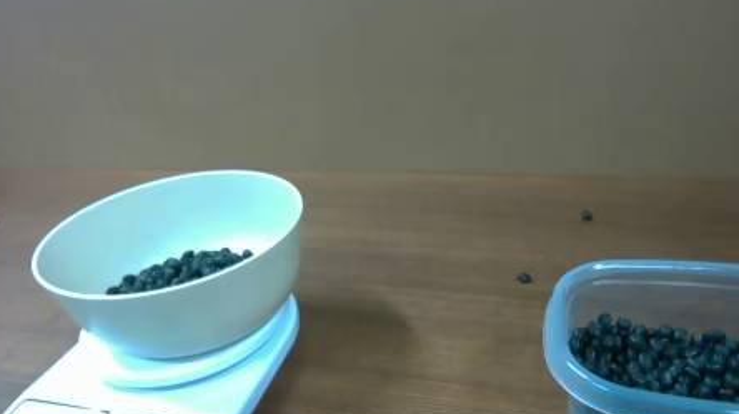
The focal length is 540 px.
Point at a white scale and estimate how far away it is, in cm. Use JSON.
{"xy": [175, 404], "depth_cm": 32.3}
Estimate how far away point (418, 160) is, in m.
0.626
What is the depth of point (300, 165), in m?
0.669
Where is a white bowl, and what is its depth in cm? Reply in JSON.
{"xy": [215, 208], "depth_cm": 41.9}
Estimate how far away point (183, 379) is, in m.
0.328
